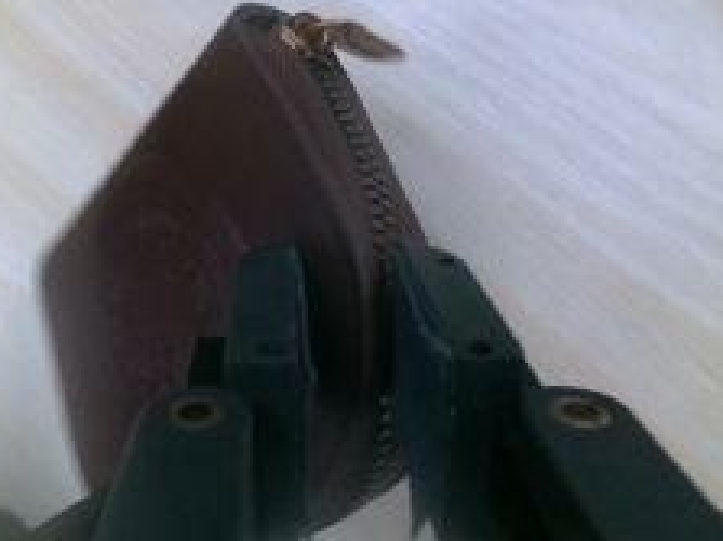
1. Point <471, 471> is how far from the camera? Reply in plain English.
The estimated depth of point <471, 471> from the camera is 79 mm.
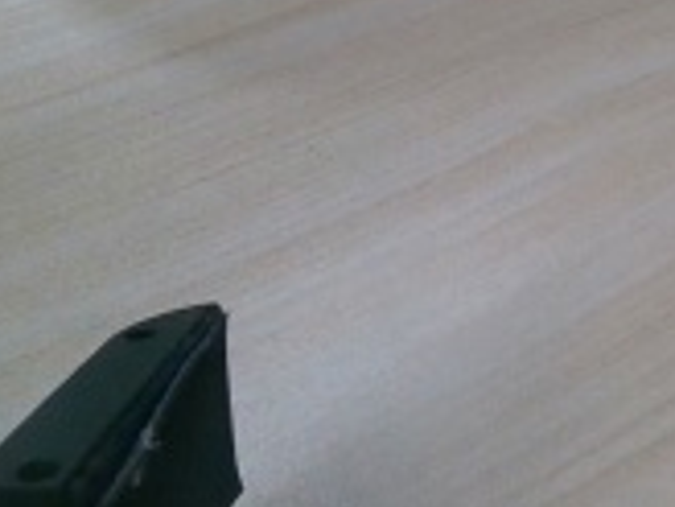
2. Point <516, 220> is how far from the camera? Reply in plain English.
The estimated depth of point <516, 220> from the camera is 168 mm.
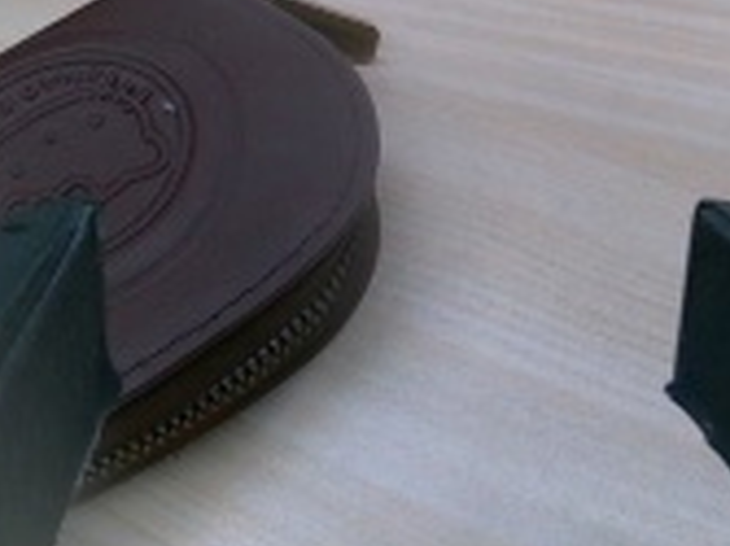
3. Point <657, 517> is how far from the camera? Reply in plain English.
The estimated depth of point <657, 517> from the camera is 149 mm.
